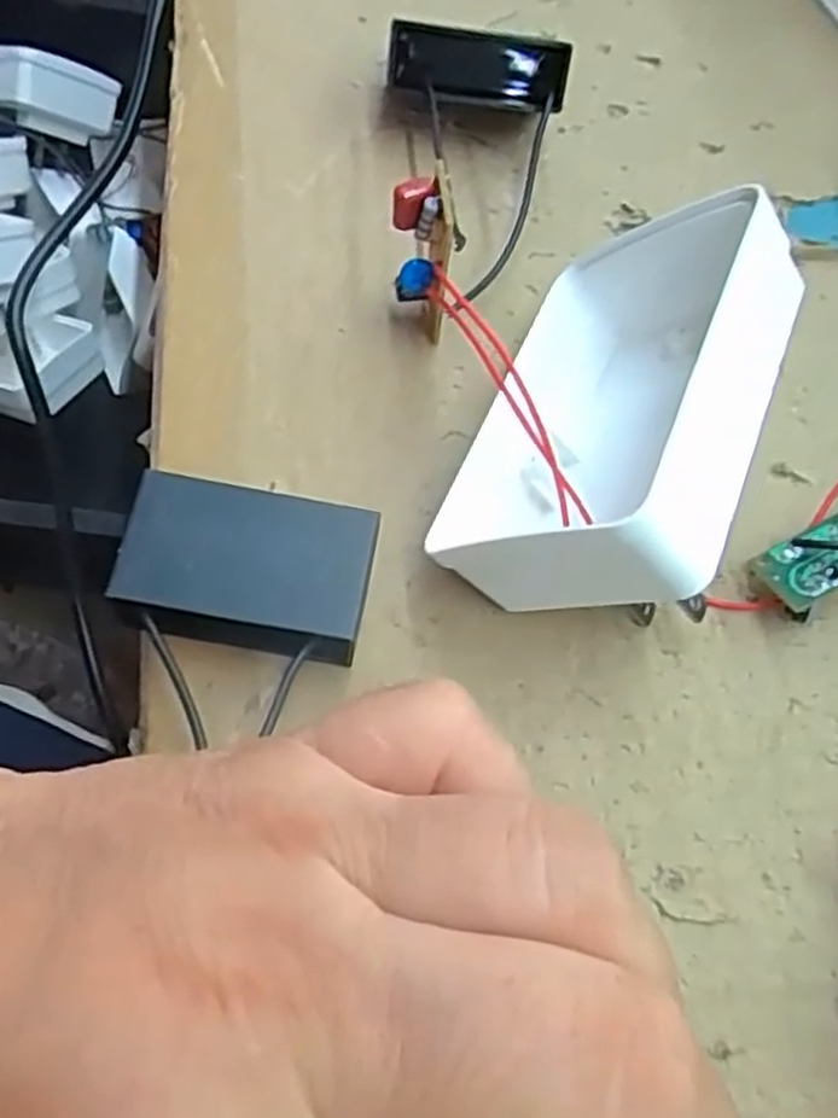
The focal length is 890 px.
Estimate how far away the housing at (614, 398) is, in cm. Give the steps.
Endpoints: (753, 185), (539, 612)
Real size ≈ 10.0 cm
Apparent size = √((753 - 539)² + (612 - 185)²) = 478 px
Distance from the camera = focal length · real size / apparent size = 890 · 10.0 / 478 = 18.6 cm
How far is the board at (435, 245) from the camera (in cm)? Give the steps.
Endpoints: (420, 176), (431, 343)
Real size ≈ 3.8 cm
Apparent size = √((431 - 420)² + (343 - 176)²) = 167 px
Distance from the camera = focal length · real size / apparent size = 890 · 3.8 / 167 = 20.3 cm
